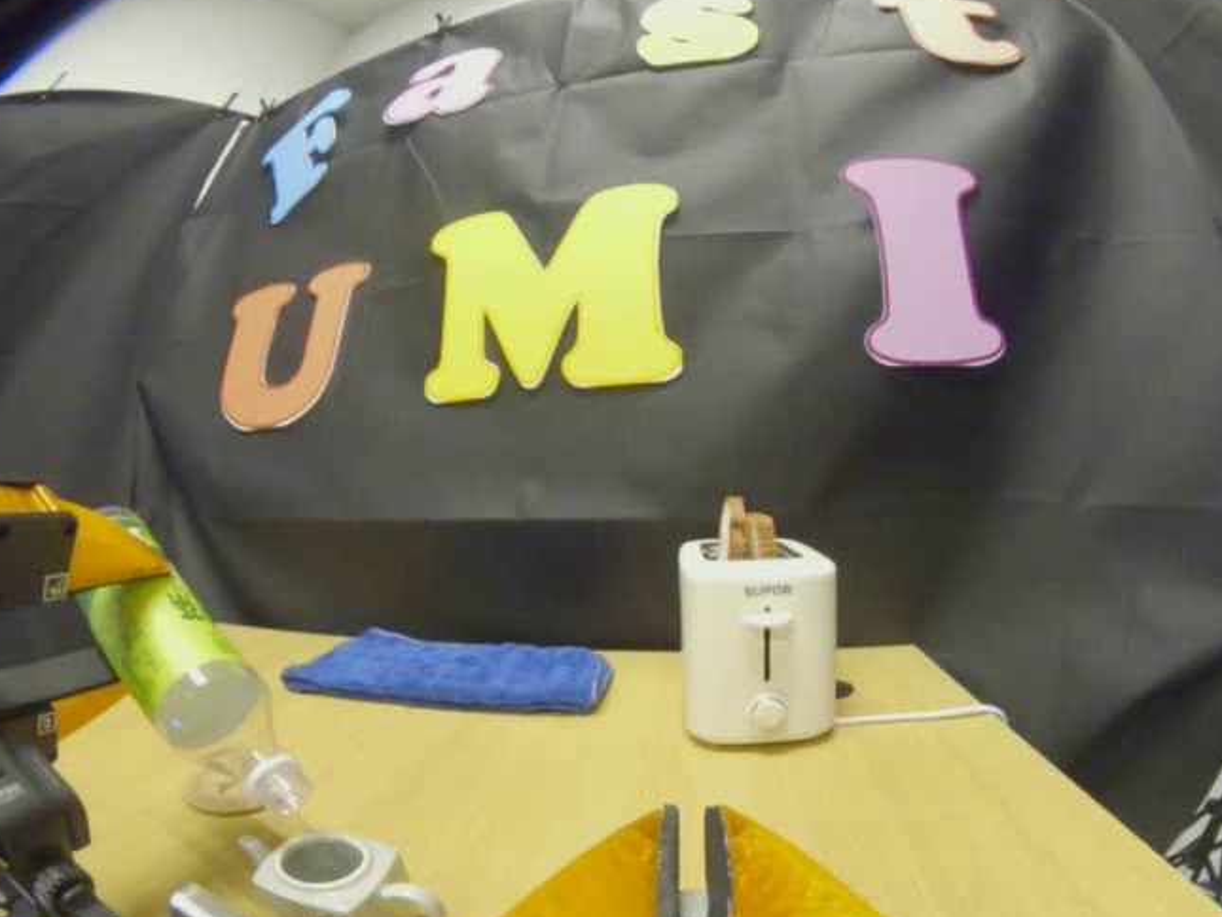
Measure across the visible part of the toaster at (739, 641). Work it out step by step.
Real size ≈ 12.2 cm
Edges: (680, 643), (834, 639)
Size in pixels = √((834 − 680)² + (643 − 639)²) = 154 px
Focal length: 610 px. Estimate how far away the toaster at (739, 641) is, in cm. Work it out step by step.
Distance = focal length × real size / size in pixels = 610 × 12.2 / 154 = 48.3 cm
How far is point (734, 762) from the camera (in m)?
0.444
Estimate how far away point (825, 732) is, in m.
0.490
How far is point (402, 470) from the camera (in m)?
0.734
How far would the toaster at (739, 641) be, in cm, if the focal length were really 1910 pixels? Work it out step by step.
Distance = focal length × real size / size in pixels = 1910 × 12.2 / 154 = 151.3 cm
